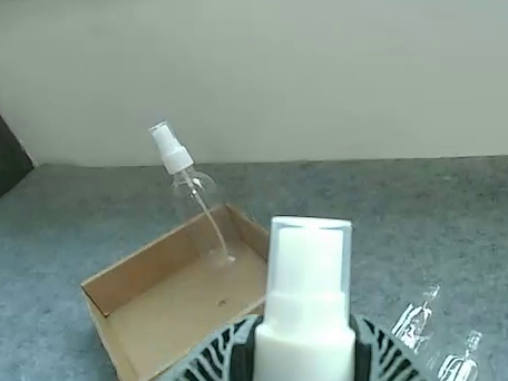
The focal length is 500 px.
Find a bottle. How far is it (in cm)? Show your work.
Pixel: (195, 189)
Opposite edges: (159, 123), (229, 263)
Size in pixels = √((229 − 159)² + (263 − 123)²) = 157 px
Physical size ≈ 14.4 cm
Depth = focal length × physical size ÷ size in pixels = 500 × 14.4 ÷ 157 = 45.9 cm
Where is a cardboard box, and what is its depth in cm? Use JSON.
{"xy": [155, 303], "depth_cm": 46.3}
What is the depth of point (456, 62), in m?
0.464
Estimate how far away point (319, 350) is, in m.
0.114
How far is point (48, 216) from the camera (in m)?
0.641
